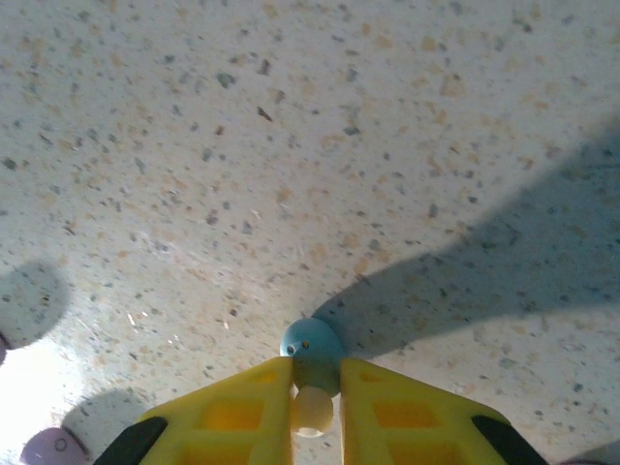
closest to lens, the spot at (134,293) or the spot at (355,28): spot at (355,28)
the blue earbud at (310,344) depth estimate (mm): 97
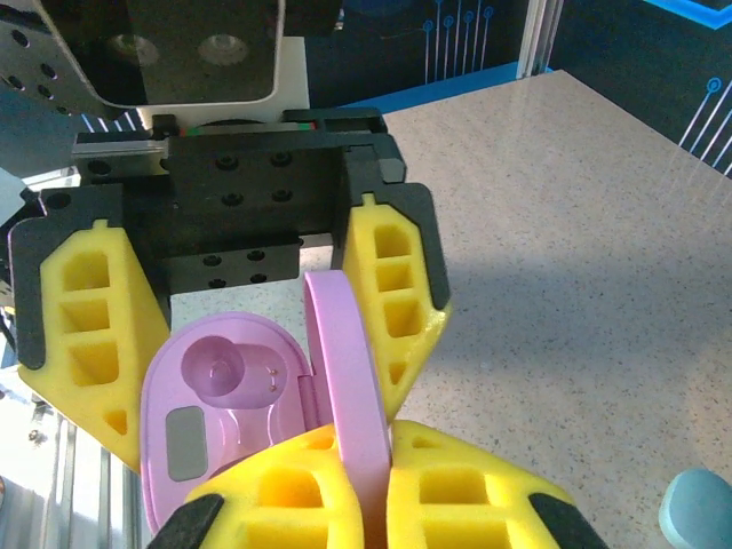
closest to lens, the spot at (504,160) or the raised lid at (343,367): raised lid at (343,367)
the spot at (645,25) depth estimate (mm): 614
